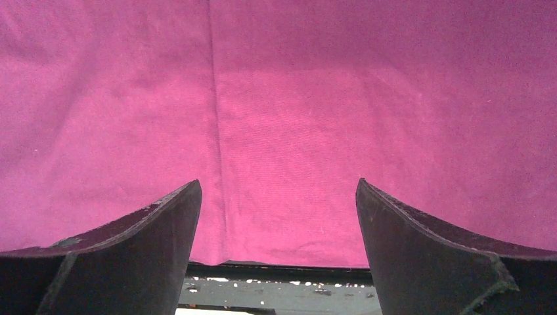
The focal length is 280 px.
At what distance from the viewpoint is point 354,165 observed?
272 millimetres

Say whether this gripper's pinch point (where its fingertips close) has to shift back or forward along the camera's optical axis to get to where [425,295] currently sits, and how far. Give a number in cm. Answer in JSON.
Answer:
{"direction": "back", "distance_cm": 7.0}

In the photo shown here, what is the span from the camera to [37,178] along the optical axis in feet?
0.993

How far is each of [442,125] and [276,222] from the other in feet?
0.604

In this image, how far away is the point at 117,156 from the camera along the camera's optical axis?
28.8 centimetres

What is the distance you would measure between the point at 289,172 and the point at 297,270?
0.393 feet

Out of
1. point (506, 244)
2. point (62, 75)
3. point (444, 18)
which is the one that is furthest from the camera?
point (62, 75)

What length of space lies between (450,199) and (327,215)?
121 millimetres

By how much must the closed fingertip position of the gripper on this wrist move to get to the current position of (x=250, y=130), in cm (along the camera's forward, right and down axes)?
(12.0, -2.7, -4.2)

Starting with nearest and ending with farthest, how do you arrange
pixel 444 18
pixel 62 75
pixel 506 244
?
pixel 506 244 → pixel 444 18 → pixel 62 75

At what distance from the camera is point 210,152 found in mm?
279

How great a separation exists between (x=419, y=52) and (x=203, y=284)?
0.331 metres

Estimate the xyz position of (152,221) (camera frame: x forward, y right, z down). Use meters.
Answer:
(0.093, -0.043, 0.021)

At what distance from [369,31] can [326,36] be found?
0.036 metres

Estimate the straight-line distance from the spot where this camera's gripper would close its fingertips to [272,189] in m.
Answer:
0.138

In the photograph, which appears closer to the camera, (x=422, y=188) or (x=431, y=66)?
(x=431, y=66)

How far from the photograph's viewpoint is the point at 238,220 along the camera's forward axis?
0.981ft

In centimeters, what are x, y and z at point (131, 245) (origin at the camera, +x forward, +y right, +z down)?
(8.0, -4.2, 2.5)

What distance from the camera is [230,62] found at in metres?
0.252

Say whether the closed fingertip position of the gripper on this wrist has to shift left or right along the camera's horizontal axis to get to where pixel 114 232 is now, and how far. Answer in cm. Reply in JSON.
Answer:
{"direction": "left", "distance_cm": 4.8}

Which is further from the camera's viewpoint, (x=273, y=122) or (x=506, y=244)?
(x=273, y=122)

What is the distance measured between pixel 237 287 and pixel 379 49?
29.2 centimetres

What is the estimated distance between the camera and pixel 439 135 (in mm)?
257

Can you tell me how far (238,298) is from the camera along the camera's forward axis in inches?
13.15

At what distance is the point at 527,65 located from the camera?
0.234 m

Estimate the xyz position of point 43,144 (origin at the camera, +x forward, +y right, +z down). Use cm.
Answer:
(29.0, -24.7, -1.3)

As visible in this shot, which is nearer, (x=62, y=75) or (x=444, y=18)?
(x=444, y=18)
